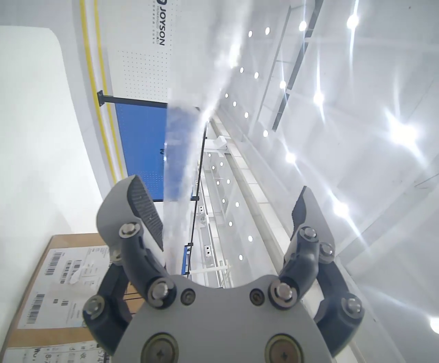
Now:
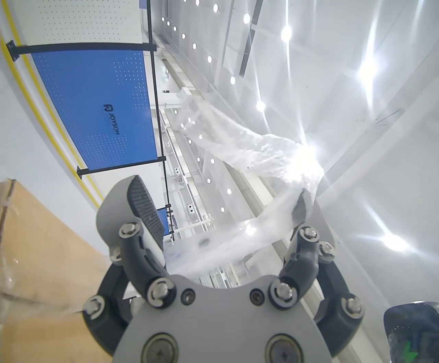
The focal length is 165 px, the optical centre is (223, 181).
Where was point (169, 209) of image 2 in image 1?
[188, 247]
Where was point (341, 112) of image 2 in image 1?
[375, 171]
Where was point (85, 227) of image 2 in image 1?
hidden
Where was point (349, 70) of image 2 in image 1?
[381, 132]
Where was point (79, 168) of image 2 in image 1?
hidden
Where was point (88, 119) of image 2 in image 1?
[143, 158]
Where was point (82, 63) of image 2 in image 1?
[151, 116]
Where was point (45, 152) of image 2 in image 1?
[104, 180]
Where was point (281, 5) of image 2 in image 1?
[315, 74]
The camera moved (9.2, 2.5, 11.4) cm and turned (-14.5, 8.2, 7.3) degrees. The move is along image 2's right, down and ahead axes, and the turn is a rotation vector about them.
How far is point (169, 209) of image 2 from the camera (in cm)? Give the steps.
Same point in image 1: (188, 247)
Lens distortion: small
Without the rotation = (188, 247) rotated by (14.5, -8.2, -7.3) degrees = (172, 209)
Disparity in x = 172 - 169 = 3 px, too small to triangulate
Depth ≈ 357.5 cm
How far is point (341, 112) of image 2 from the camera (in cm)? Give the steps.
Same point in image 1: (375, 171)
Lens distortion: too large to triangulate
Depth ≈ 356.6 cm
